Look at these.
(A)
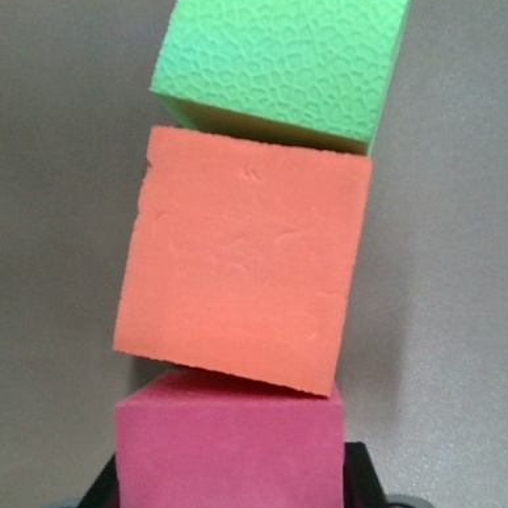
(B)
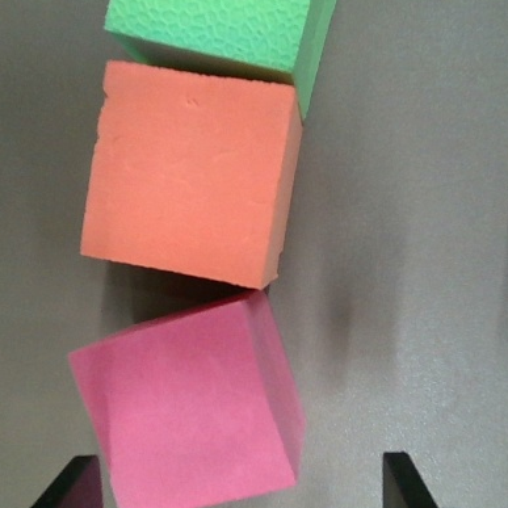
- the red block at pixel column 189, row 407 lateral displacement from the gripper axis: 1.5cm to the left
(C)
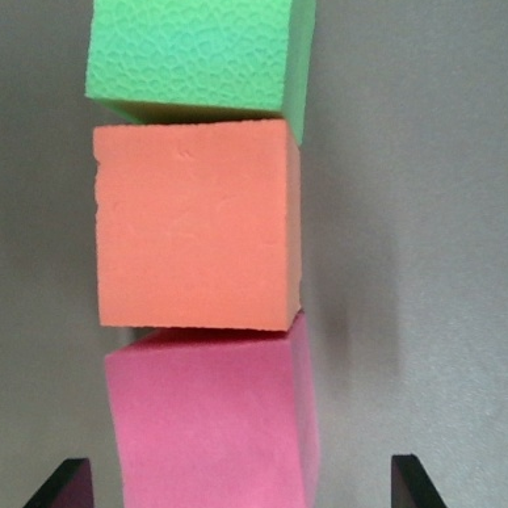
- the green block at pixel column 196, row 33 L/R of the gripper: left
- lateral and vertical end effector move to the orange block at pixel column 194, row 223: 1.3cm to the left / 7.7cm up
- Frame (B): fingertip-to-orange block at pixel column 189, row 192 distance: 8.8cm
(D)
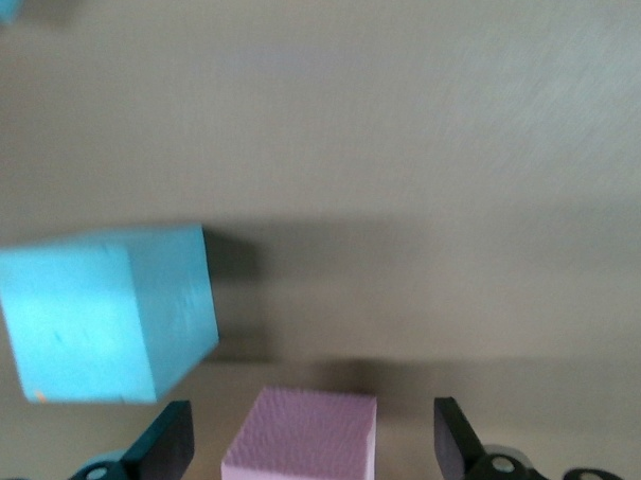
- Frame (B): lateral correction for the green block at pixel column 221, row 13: 0.5cm to the left
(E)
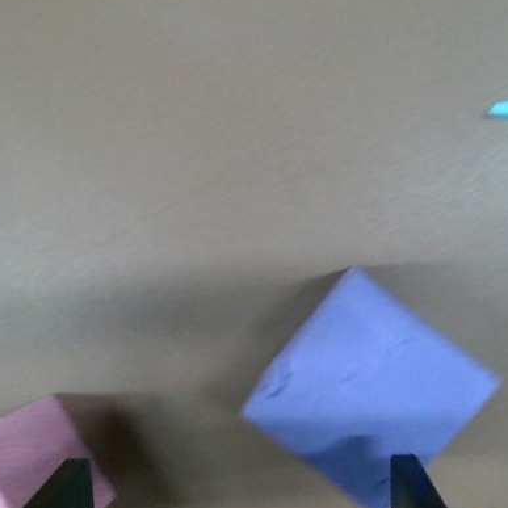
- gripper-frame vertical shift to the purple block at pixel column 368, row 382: 2.5cm up
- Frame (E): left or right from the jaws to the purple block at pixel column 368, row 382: right
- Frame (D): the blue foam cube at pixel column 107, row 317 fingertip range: 8.6cm
